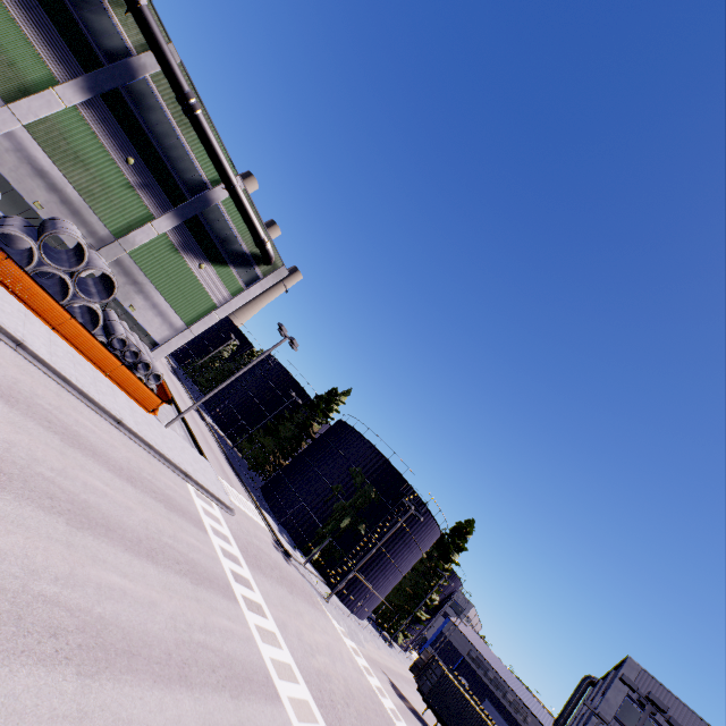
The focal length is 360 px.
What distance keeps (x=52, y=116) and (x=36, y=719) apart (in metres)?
28.2

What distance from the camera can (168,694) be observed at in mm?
7832

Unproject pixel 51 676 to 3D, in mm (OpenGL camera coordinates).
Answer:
(-5093, -5130, -5938)

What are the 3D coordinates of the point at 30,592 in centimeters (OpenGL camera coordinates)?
(-614, -423, -669)

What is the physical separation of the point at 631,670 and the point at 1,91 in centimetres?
5642

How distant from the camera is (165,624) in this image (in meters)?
9.44

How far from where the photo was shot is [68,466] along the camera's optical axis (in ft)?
35.4

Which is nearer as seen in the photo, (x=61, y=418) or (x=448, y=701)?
(x=61, y=418)

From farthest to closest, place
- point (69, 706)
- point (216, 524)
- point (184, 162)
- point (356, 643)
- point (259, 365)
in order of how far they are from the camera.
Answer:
point (259, 365) > point (356, 643) > point (184, 162) > point (216, 524) > point (69, 706)

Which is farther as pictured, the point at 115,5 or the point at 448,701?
the point at 448,701

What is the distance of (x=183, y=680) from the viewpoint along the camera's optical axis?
8.55 metres

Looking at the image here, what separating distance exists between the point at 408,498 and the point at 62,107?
3900 cm

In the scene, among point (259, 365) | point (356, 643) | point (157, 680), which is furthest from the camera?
point (259, 365)

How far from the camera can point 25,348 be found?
44.7 ft

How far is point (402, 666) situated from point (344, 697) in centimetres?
2947

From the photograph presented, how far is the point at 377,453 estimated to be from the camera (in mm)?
38812

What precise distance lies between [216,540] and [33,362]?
35.0 ft

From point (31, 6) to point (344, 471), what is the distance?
38803 mm

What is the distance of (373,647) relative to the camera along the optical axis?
110 ft

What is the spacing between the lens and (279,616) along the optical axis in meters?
17.4

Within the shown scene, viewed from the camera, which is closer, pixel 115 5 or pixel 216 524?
pixel 216 524

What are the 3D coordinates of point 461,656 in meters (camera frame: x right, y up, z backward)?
(18.45, -55.13, -68.25)

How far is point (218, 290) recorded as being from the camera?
30688 mm
